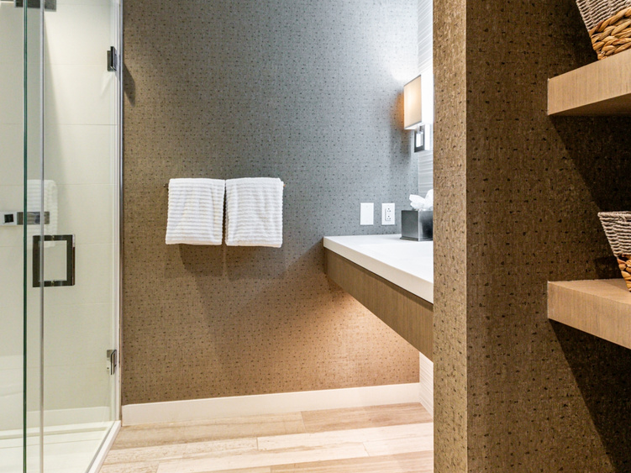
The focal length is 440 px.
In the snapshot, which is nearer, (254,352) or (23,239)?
(23,239)

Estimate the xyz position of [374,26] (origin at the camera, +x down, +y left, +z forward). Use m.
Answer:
(-1.01, -0.28, 2.17)

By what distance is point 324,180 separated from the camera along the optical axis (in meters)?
2.12

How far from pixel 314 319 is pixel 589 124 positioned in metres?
1.61

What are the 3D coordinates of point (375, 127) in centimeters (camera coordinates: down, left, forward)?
(-53, -29, 217)

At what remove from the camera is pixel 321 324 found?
215cm

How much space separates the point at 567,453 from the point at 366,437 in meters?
1.30

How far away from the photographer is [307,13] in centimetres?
209

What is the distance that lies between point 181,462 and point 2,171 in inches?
49.1

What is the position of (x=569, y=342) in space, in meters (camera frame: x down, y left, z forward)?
(0.16, -0.38, 0.70)

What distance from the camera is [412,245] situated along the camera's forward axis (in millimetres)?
1783

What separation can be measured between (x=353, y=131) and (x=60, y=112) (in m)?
1.27

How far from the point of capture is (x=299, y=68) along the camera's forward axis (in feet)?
6.83

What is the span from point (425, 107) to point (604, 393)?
1509mm

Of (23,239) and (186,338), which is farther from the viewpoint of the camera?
(186,338)

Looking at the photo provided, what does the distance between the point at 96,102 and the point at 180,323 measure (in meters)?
1.01

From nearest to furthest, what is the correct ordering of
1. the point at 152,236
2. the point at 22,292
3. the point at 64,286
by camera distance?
the point at 22,292, the point at 64,286, the point at 152,236

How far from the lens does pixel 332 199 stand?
2.13 meters

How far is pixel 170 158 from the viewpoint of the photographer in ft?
6.46

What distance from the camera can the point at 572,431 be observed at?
0.70 meters

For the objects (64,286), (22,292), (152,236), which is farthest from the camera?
(152,236)

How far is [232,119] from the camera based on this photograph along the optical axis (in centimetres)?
202
